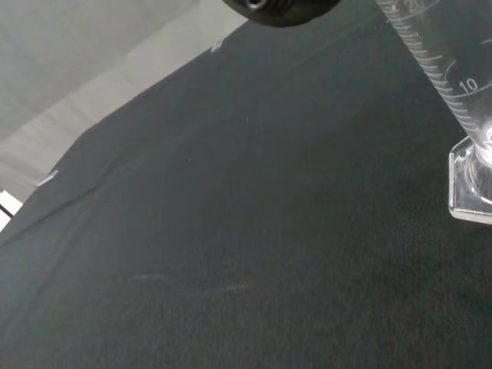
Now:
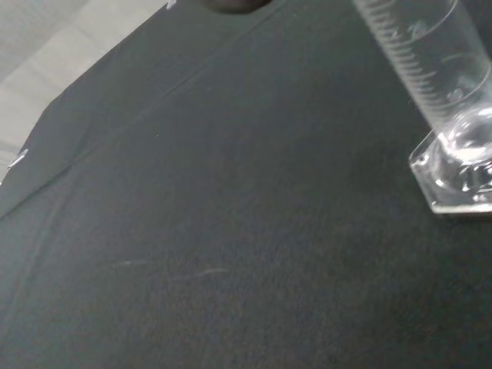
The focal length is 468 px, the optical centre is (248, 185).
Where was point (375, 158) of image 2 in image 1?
[421, 183]
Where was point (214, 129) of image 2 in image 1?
[249, 155]
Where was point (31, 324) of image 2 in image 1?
[35, 333]
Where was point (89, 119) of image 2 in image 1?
[122, 145]
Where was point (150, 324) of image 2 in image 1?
[161, 339]
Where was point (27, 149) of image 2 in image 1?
[57, 170]
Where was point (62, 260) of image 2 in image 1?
[76, 272]
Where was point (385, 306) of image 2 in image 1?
[429, 330]
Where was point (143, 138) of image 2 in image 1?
[174, 162]
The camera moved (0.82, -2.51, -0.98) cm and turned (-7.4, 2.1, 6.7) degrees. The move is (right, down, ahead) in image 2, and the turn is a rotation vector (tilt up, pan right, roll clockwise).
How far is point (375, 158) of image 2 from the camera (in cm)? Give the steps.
In image 1: (421, 183)
Lens distortion: small
Without the rotation = (421, 183) rotated by (7.4, -2.1, -6.7) degrees = (399, 103)
Parallax in y = 103 − 158 = -55 px
Pixels from centre = 103 − 185 = -82 px
Depth = (focal length × move down − pixels from centre × move ahead) / parallax = (468 × (-2.51) − (-82) × (-0.98)) / (-55) = (-1174.68 − 80.36) / (-55) = -1255.04 / (-55) = 22.8 cm
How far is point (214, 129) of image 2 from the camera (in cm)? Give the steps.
In image 1: (249, 155)
Lens distortion: small
Without the rotation = (249, 155) rotated by (7.4, -2.1, -6.7) degrees = (225, 95)
Parallax in y = 95 − 129 = -34 px
Pixels from centre = 95 − 185 = -90 px
Depth = (focal length × move down − pixels from centre × move ahead) / parallax = (468 × (-2.51) − (-90) × (-0.98)) / (-34) = (-1174.68 − 88.2) / (-34) = -1262.88 / (-34) = 37.1 cm
